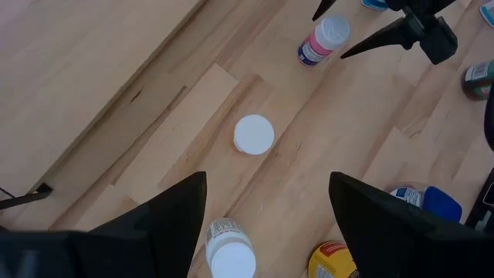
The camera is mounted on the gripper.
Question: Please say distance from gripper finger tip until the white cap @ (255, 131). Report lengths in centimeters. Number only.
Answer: 17.1

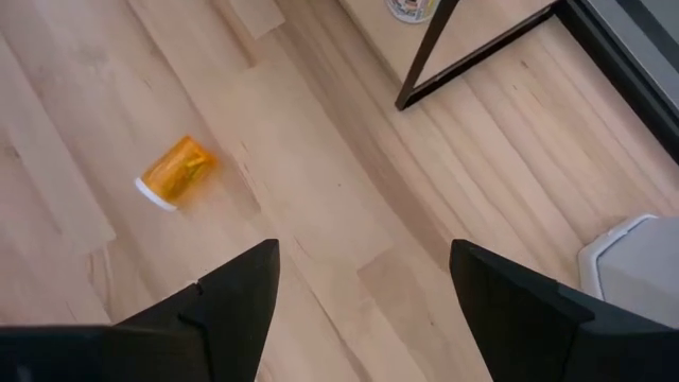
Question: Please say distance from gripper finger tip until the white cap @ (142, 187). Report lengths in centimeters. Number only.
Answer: 27.9

